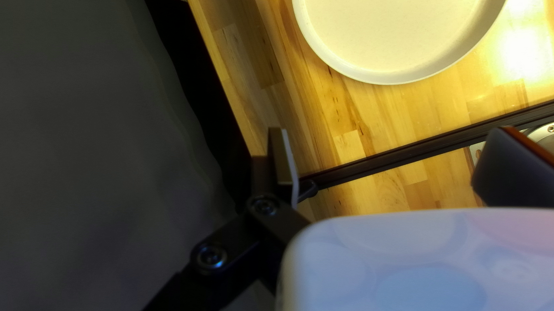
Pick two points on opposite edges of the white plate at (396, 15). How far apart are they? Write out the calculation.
Physical span ≈ 22.5 cm
Opposite edges: (298, 22), (493, 22)
Apparent span = 493 - 298 = 195 px
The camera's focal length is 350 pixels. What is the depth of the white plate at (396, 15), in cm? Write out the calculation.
Distance from the camera = focal length · physical span / apparent span = 350 · 22.5 / 195 = 40.4 cm
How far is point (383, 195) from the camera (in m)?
0.506
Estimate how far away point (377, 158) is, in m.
0.490
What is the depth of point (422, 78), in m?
0.436
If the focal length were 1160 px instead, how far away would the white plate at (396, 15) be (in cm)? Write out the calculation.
Distance from the camera = focal length · physical span / apparent span = 1160 · 22.5 / 195 = 133.8 cm
